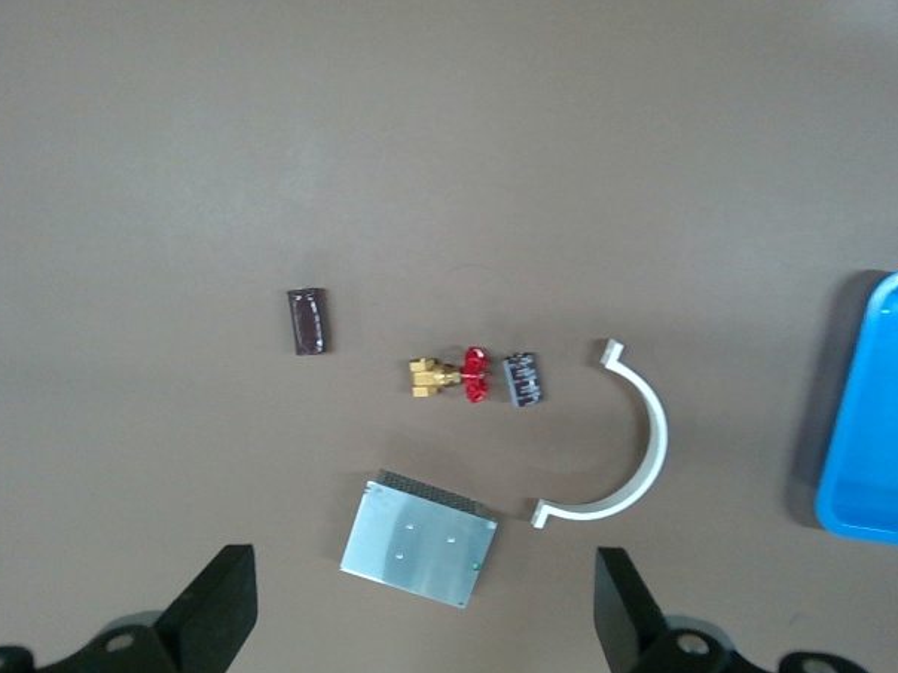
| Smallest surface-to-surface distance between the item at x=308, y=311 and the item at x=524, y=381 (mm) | 165 |
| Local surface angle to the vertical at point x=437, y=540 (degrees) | 90 |
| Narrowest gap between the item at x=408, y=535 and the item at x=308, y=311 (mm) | 130 |
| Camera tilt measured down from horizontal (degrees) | 83 |
